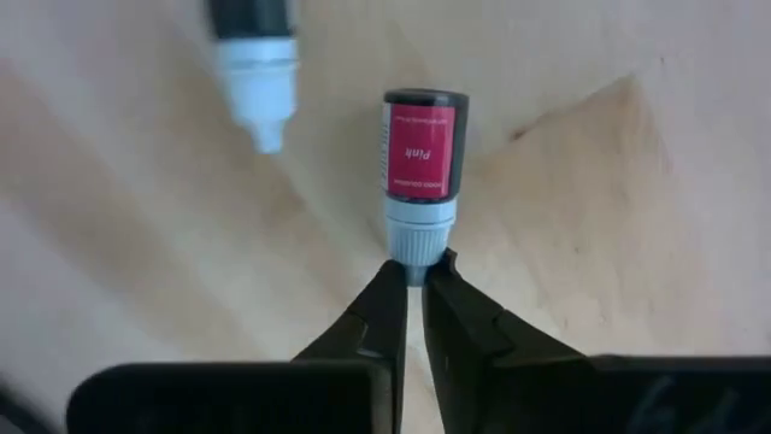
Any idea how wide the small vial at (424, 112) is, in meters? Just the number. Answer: 0.017
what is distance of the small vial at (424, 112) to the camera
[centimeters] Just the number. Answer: 7.9
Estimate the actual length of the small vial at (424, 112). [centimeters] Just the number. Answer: 4.6
